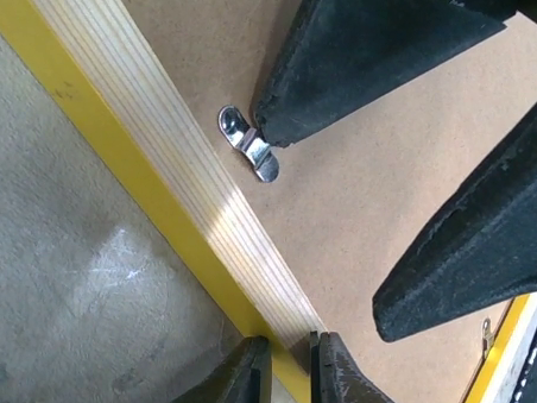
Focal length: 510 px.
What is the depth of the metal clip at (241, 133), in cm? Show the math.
Actual size ≈ 2.4 cm
Opposite edges: (221, 109), (276, 175)
Apparent size = √((276 - 221)² + (175 - 109)²) = 86 px
Distance = focal length · actual size / apparent size = 510 · 2.4 / 86 = 14.2 cm
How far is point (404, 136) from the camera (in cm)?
19.1
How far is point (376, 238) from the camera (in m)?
0.186
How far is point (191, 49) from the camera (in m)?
0.122
